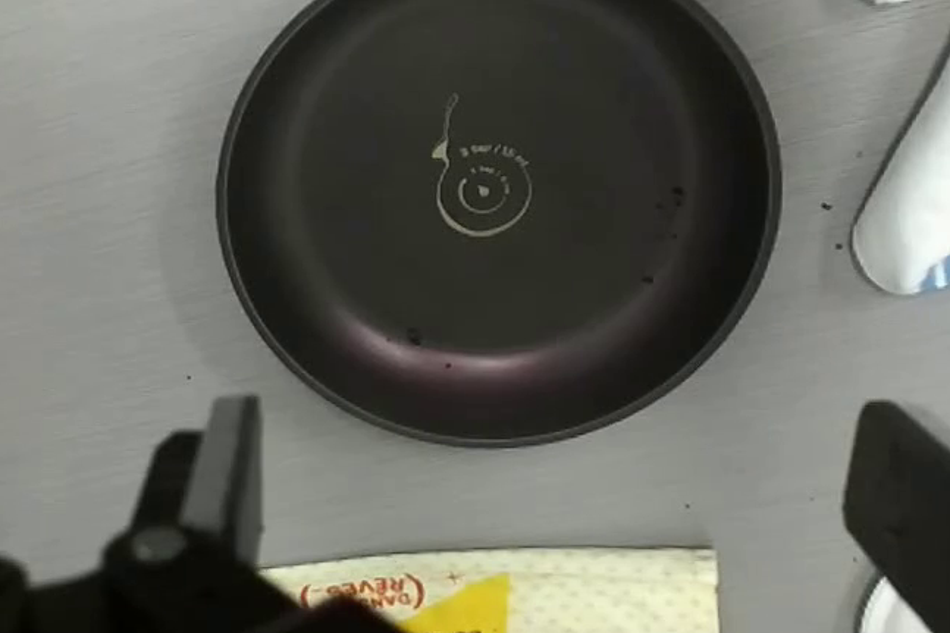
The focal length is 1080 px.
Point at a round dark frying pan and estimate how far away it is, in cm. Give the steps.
Pixel: (501, 165)
Edges: (311, 6), (732, 325)
Span in the image = √((732 − 311)² + (325 − 6)²) = 528 px
Physical span ≈ 31.0 cm
Depth = focal length × physical span ÷ span in the image = 1080 × 31.0 ÷ 528 = 63.4 cm
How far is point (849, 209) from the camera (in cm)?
64.5
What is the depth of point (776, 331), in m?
0.691
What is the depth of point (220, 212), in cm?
63.6
